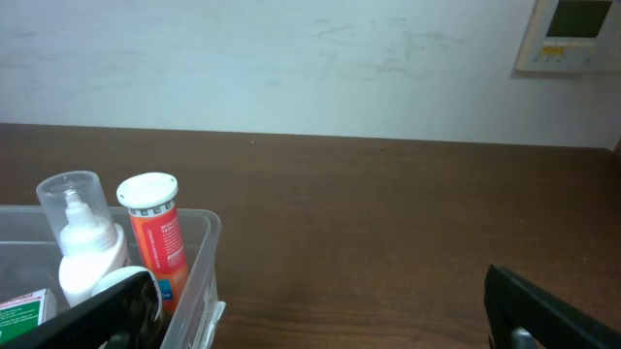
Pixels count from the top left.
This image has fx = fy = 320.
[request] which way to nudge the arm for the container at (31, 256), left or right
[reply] left
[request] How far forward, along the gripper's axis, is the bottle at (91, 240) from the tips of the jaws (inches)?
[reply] 3.2 inches
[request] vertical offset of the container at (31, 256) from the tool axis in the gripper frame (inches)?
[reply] 4.0 inches down
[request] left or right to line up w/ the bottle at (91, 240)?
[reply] left
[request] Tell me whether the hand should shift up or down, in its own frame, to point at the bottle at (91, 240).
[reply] down
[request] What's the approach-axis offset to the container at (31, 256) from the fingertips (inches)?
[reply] 5.3 inches
